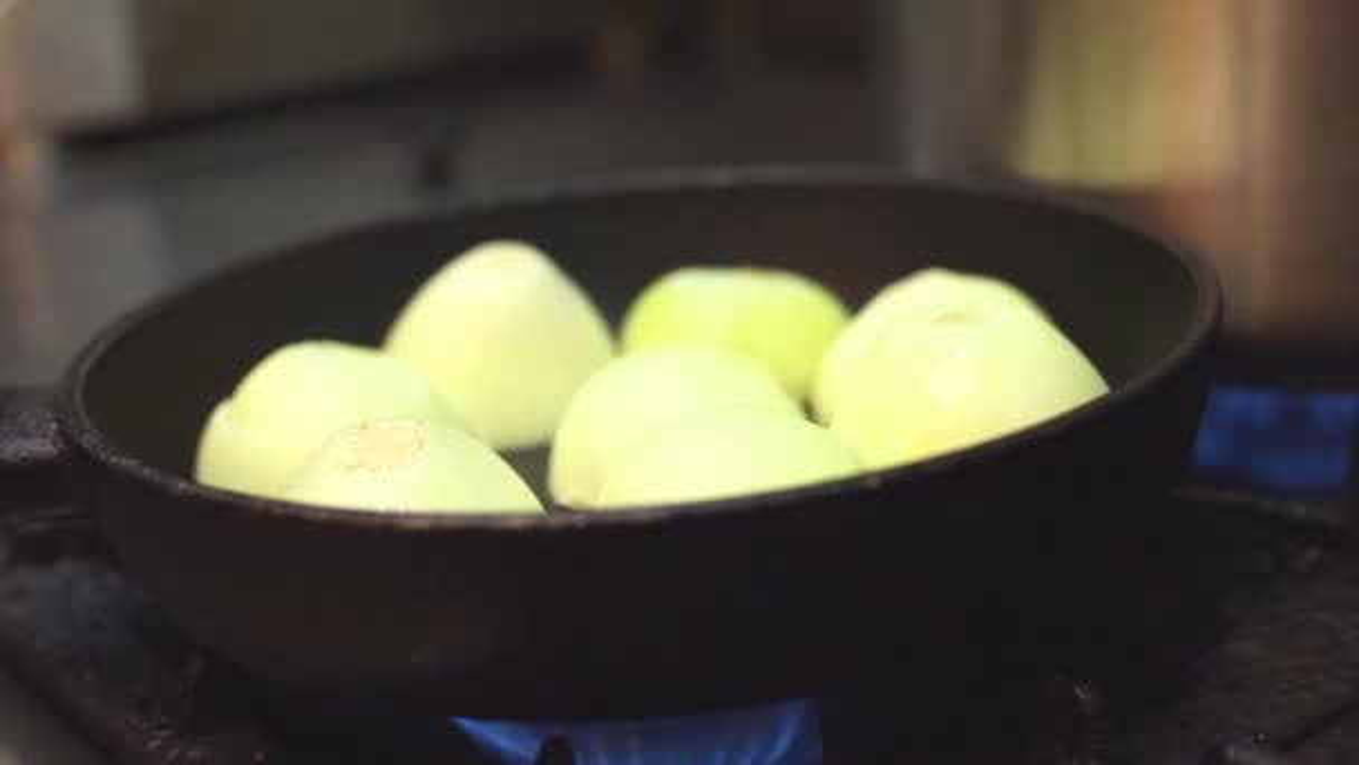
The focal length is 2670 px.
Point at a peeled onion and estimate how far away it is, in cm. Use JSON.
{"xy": [960, 383], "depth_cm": 62.9}
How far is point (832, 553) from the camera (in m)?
0.543
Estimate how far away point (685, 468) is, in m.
0.592
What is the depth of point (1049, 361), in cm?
63.2
